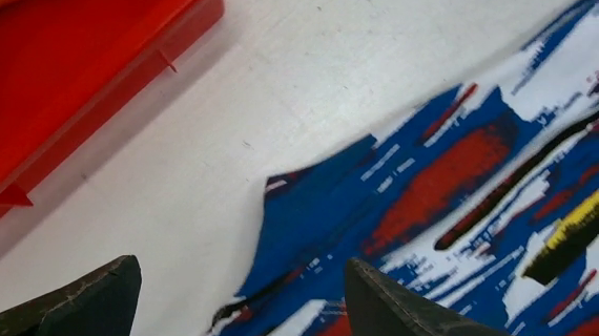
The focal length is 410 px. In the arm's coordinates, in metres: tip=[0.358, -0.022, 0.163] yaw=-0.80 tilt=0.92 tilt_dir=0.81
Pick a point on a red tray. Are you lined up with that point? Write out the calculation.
Red tray: at (65, 55)
Going straight down, the gripper lands at: (257, 253)
Gap right in the picture ~ -0.144 m
Gap up in the picture ~ 0.146 m
Picture right, in the arm's axes = (cos(yaw), sin(yaw)) = (cos(-0.80), sin(-0.80)) = (0.697, -0.717)
Picture up, in the arm's axes = (-sin(yaw), cos(yaw)) = (0.717, 0.697)
Move = gap right * picture right + gap up * picture up = -0.144 * (0.697, -0.717) + 0.146 * (0.717, 0.697) = (0.004, 0.205) m
New position = tip + move = (0.358, -0.022) + (0.004, 0.205) = (0.362, 0.183) m
Distance to move = sqrt(0.004**2 + 0.205**2) = 0.205 m
Lined up (within 0.02 m)? 0.205 >= 0.02, so no
